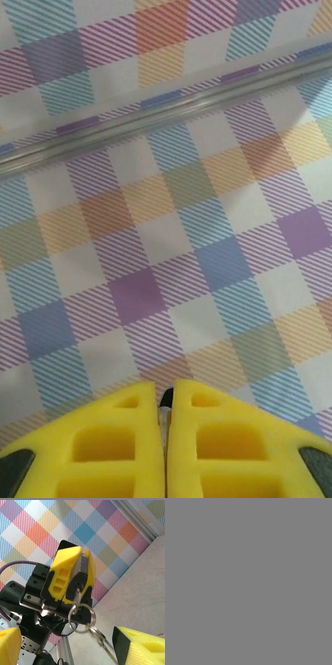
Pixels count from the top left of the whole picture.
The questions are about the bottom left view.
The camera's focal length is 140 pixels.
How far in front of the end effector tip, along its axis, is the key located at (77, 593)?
around 31 mm
